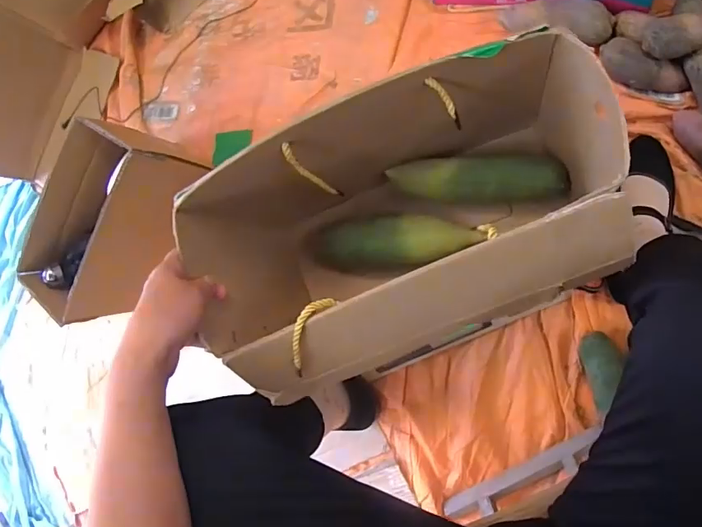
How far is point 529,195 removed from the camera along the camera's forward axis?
0.555 meters

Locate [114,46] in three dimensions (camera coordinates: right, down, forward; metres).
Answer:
(-0.524, -0.477, 0.934)

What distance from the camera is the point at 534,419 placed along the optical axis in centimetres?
66.9

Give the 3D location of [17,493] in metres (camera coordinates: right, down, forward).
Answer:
(-0.941, 0.543, 1.039)

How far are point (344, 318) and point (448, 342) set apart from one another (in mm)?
347

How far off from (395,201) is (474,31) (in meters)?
0.346

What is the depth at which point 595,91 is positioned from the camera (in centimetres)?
36.1

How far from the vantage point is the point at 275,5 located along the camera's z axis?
2.756 ft

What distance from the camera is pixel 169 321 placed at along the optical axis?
14.03 inches

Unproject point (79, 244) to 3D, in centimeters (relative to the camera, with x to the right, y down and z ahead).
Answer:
(-43.6, -4.6, 72.4)

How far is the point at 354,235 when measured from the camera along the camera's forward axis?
60.9 centimetres

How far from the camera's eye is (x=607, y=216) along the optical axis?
1.117ft

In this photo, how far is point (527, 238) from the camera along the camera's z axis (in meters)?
0.350

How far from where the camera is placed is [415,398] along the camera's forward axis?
0.715 meters
